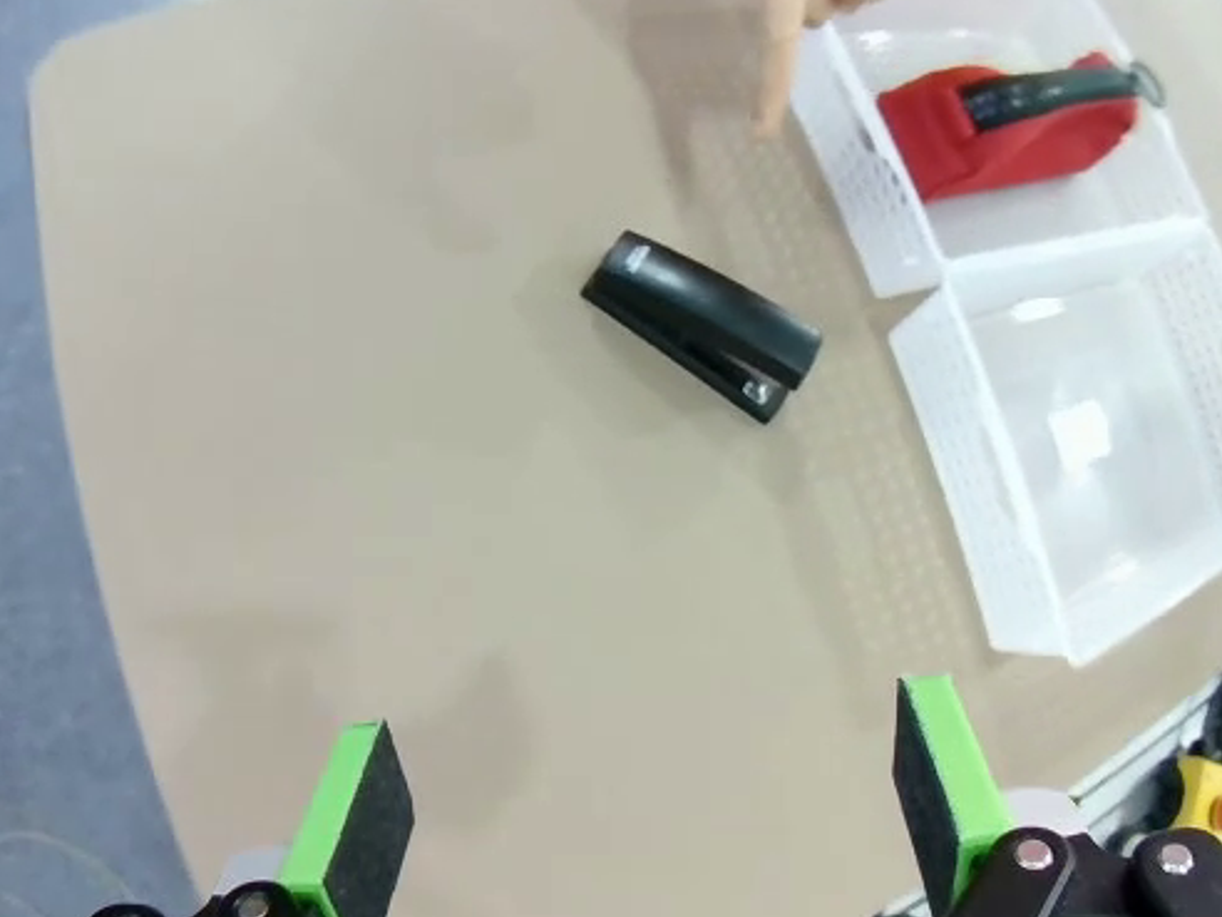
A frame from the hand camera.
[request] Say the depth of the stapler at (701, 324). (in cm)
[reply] That's 42.2cm.
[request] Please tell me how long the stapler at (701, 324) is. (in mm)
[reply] Roughly 111mm.
